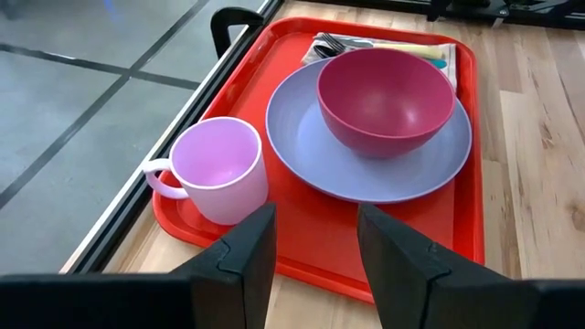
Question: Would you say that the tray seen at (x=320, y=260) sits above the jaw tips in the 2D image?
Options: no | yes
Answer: no

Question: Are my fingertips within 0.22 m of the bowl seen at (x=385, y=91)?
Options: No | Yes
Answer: No

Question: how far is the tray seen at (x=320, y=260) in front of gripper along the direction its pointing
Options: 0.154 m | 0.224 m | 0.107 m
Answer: 0.154 m

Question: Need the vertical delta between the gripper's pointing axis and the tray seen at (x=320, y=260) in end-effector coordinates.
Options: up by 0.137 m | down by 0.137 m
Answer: down by 0.137 m

